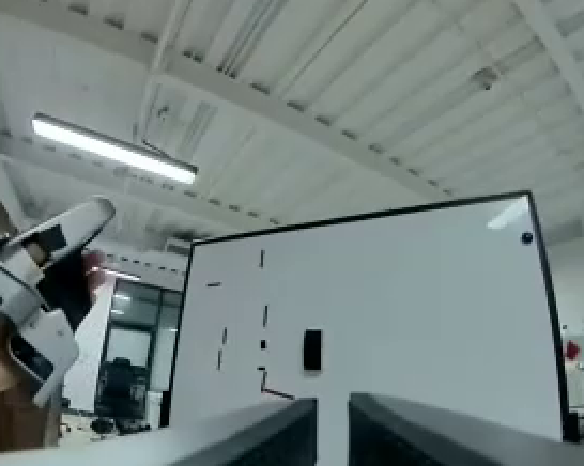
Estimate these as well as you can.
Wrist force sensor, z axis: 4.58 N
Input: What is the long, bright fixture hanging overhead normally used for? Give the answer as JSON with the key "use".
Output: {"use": "lighting the room"}
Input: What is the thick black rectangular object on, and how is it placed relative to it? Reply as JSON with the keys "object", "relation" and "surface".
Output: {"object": "black rectangular object", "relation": "on", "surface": "whiteboard"}
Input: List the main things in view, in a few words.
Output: whiteboard, ceiling light, gripper jaws, white device, office chair
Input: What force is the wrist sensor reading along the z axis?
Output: The wrist sensor reads 4.58 N along the z axis.
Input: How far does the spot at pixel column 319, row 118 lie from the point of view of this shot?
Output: Its depth is about 2.31 metres.
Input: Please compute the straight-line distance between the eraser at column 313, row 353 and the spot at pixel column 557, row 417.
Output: Approximately 0.64 metres.
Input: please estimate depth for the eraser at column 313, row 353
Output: It's about 0.87 metres away.
